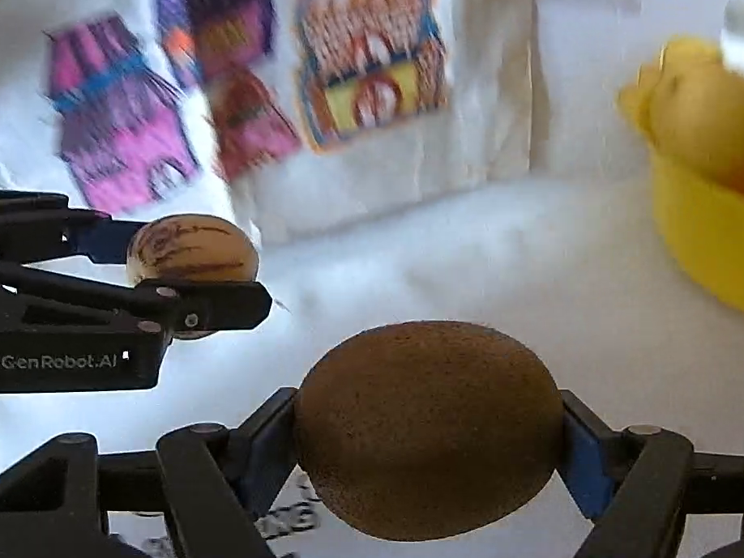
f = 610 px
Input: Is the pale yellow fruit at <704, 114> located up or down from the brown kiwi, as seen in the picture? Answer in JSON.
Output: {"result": "up"}
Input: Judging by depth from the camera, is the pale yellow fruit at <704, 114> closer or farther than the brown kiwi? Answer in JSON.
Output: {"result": "farther"}
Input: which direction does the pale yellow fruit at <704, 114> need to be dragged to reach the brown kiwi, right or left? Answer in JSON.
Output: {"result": "left"}
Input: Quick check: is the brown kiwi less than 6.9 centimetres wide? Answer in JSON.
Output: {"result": true}
